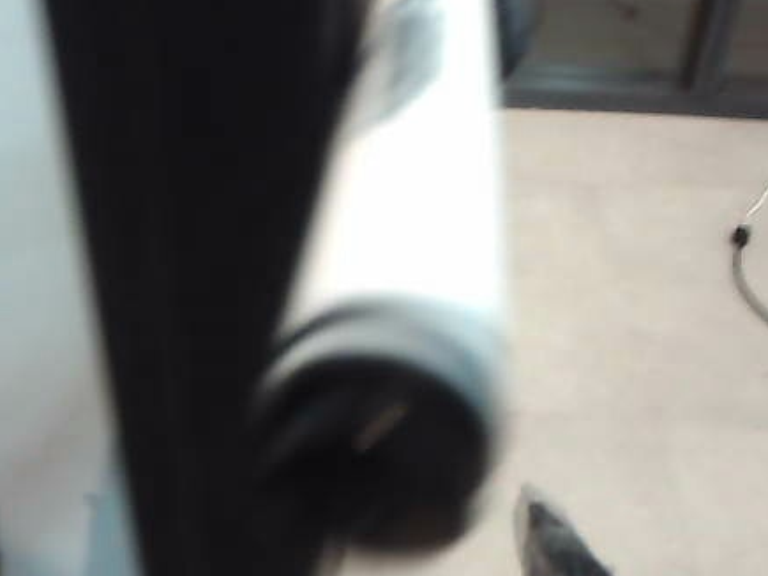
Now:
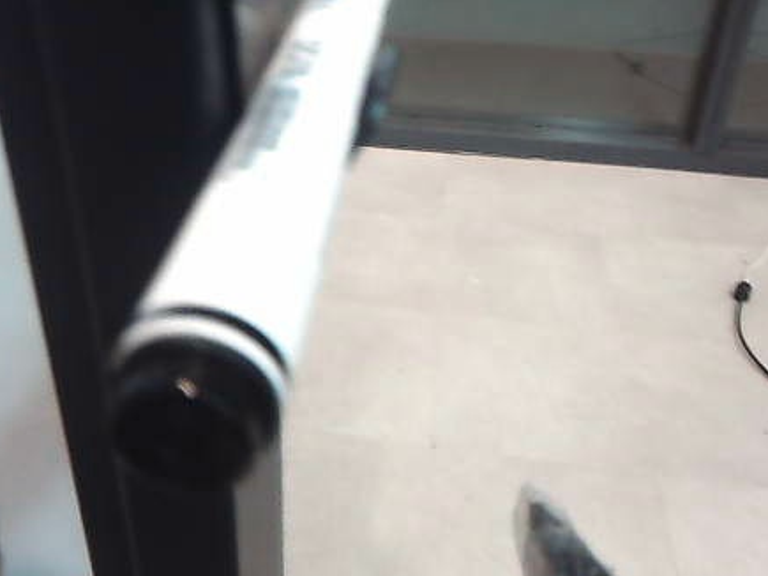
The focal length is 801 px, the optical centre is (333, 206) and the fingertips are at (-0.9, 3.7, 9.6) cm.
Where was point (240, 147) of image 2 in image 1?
[375, 91]
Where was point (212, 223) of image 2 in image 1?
[362, 192]
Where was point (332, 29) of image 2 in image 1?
out of view
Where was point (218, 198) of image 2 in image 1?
[363, 160]
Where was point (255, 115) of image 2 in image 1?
[385, 50]
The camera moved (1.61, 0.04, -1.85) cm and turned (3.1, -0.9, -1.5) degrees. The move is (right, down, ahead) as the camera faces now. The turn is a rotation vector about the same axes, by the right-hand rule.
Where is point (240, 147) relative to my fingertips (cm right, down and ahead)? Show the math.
In image 1: (375, 91)
Lens distortion: small
Without the rotation = (375, 91) rotated by (-3.1, 0.9, 1.5) degrees = (390, 136)
Parallax in x = 390 - 240 = 150 px
Pixels from centre = 390 - 333 = 57 px
Depth = (focal length * move right - pixels from centre * move ahead) / parallax = (801 * 1.61 - 57 * (-1.85)) / 150 = (1289.61 - (-105.45)) / 150 = 1395.06 / 150 = 9.3 cm
Right of the camera = (x - centre x) * depth / focal length = (240 - 333) * 9.3 / 801 = -1.1 cm
Down from the camera = (y - centre y) * depth / focal length = (147 - 206) * 9.3 / 801 = -0.7 cm
Offset = (right, down, depth) - fingertips = (-1.1, -0.7, 9.3) - (-0.9, 3.7, 9.6) = (-0.2, -4.4, -0.3) cm
Between the fingers? no
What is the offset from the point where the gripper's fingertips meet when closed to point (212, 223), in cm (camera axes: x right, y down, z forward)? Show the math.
In image 1: (362, 192)
Lens distortion: small
Without the rotation = (362, 192) rotated by (-3.1, 0.9, 1.5) degrees = (374, 236)
Parallax in x = 374 - 212 = 162 px
Pixels from centre = 374 - 333 = 41 px
Depth = (focal length * move right - pixels from centre * move ahead) / parallax = (801 * 1.61 - 41 * (-1.85)) / 162 = (1289.61 - (-75.85)) / 162 = 1365.46 / 162 = 8.4 cm
Right of the camera = (x - centre x) * depth / focal length = (212 - 333) * 8.4 / 801 = -1.3 cm
Down from the camera = (y - centre y) * depth / focal length = (223 - 206) * 8.4 / 801 = 0.2 cm
Offset = (right, down, depth) - fingertips = (-1.3, 0.2, 8.4) - (-0.9, 3.7, 9.6) = (-0.4, -3.5, -1.2) cm
Between the fingers? no
